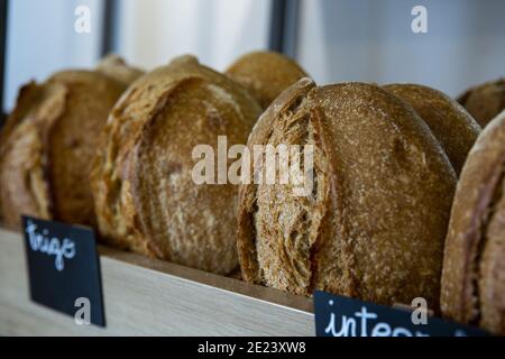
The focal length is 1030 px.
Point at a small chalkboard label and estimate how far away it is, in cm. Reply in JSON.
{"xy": [377, 320], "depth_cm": 83.9}
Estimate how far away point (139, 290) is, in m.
1.124
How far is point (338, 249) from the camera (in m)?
0.909
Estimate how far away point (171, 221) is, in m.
1.129
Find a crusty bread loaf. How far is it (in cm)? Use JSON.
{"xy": [350, 198], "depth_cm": 89.4}
